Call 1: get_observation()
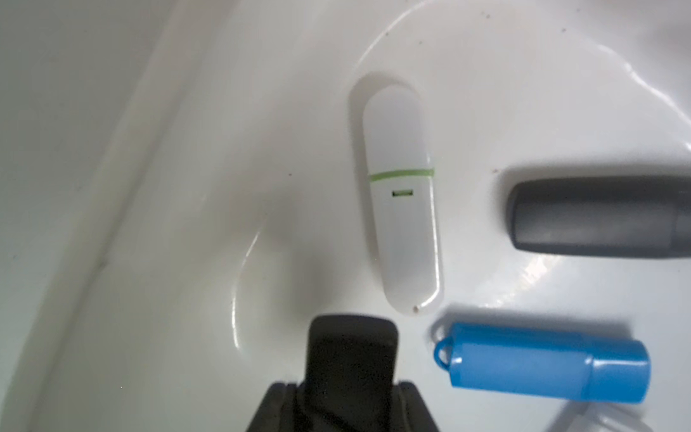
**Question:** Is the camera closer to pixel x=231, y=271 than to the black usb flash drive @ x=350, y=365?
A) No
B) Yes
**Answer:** A) No

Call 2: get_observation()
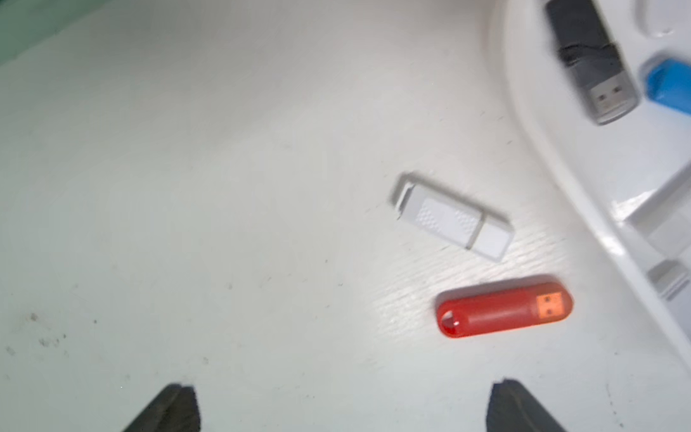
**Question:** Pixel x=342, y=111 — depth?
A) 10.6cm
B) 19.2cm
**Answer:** B) 19.2cm

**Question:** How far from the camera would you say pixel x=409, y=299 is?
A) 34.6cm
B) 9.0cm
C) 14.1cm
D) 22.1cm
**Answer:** D) 22.1cm

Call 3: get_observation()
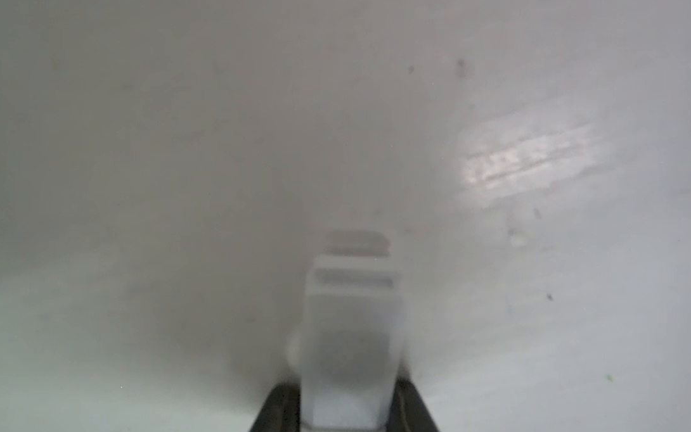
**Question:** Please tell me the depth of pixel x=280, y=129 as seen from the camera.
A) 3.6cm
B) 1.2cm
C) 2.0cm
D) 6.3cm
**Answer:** D) 6.3cm

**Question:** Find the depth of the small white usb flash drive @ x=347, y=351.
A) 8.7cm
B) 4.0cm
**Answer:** A) 8.7cm

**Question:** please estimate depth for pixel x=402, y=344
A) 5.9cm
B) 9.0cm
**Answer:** B) 9.0cm

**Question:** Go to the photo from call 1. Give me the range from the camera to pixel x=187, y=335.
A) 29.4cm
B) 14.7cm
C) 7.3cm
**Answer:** B) 14.7cm

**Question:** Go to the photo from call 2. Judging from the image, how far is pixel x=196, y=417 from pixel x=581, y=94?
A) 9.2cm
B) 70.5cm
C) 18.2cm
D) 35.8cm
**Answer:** C) 18.2cm

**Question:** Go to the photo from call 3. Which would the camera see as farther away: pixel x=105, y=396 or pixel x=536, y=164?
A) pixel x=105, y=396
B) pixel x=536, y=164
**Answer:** A) pixel x=105, y=396

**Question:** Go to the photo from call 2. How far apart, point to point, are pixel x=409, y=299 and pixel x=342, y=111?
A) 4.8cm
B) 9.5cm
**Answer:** B) 9.5cm

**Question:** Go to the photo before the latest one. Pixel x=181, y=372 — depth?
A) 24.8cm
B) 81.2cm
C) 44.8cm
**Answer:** A) 24.8cm

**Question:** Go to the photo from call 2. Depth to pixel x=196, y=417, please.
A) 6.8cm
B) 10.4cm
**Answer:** B) 10.4cm

